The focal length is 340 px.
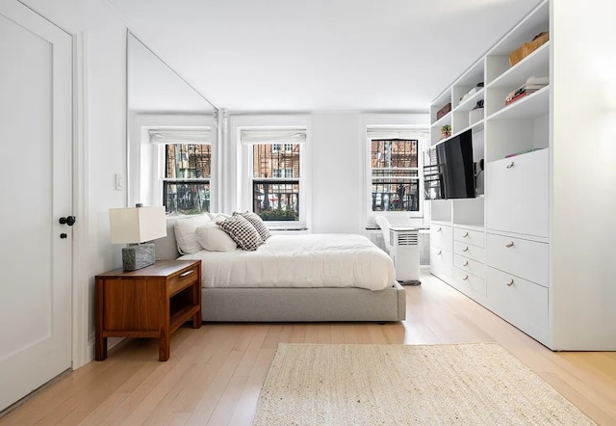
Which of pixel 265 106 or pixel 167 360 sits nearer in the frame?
pixel 167 360

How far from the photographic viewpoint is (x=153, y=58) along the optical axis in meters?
3.18

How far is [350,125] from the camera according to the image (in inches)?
208

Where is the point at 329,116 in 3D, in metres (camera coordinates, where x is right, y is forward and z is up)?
(0.33, 5.28, 1.48)

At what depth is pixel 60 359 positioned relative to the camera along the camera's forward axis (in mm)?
2061

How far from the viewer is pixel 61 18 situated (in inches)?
80.9

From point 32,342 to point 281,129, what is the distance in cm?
417

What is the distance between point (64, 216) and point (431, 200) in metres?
4.40

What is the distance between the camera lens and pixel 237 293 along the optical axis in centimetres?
291

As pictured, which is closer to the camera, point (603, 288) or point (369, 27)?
point (603, 288)

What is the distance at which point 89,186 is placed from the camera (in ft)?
7.39

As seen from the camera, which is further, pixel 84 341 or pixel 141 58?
pixel 141 58

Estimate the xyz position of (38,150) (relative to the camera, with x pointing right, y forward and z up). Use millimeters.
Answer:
(-1510, 1937, 348)

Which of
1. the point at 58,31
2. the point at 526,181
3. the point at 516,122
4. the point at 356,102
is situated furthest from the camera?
the point at 356,102

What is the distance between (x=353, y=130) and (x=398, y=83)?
1.26 m

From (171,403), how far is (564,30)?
132 inches

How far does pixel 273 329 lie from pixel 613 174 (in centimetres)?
268

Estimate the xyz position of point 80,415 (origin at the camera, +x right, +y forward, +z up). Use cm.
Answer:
(-109, 165, -97)

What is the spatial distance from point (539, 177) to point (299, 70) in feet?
8.11

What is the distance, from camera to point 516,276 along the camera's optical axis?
2803 millimetres

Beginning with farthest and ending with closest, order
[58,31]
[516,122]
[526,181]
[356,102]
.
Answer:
[356,102] > [516,122] > [526,181] > [58,31]

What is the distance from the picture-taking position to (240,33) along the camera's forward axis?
2.91m

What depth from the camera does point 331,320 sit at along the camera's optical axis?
2.91 m
